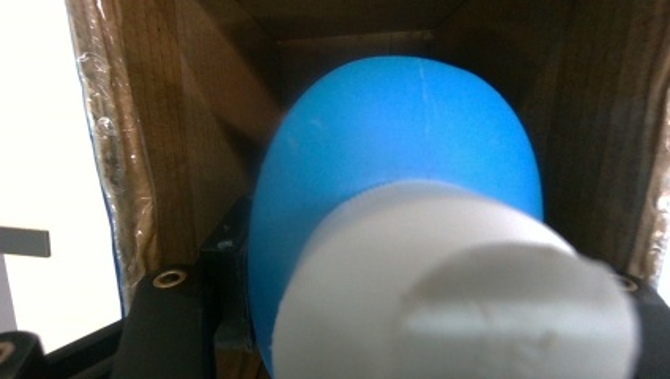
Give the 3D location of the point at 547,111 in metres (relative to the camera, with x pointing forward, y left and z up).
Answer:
(0.087, -0.054, 0.020)

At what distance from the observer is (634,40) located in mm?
68

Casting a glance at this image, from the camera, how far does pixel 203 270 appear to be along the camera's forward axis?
0.075m

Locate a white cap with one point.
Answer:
(403, 196)

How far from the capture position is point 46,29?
8.88 inches

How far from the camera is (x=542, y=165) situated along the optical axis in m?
0.089

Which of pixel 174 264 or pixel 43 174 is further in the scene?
pixel 43 174

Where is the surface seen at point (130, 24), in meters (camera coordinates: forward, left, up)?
(0.062, 0.037, 0.030)

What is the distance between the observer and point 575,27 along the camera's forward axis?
83 millimetres

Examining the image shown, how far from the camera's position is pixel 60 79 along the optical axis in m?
0.232

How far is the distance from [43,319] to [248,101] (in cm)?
28.5

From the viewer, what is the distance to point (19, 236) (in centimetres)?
25.9

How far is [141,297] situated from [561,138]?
0.103 meters

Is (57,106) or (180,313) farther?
(57,106)

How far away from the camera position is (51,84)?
0.233 meters

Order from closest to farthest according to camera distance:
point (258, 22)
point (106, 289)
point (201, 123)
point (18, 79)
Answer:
point (201, 123) → point (258, 22) → point (18, 79) → point (106, 289)

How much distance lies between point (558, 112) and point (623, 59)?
20 mm

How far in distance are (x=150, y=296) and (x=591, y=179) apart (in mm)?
99
